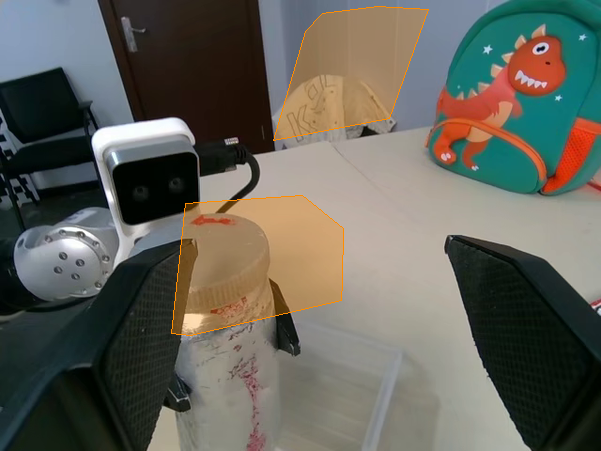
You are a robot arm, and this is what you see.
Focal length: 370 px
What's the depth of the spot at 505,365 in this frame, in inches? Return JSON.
{"value_in": 3.0}

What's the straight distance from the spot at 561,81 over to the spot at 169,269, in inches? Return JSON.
{"value_in": 24.4}

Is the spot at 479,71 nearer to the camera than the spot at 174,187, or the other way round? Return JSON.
{"value": "spot at 174,187"}

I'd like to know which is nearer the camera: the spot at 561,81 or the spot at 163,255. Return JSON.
{"value": "spot at 163,255"}

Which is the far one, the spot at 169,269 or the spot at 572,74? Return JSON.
{"value": "spot at 572,74"}

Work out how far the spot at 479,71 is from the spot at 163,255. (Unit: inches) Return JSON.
{"value_in": 25.9}

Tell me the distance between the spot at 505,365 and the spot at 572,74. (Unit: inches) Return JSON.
{"value_in": 23.3}

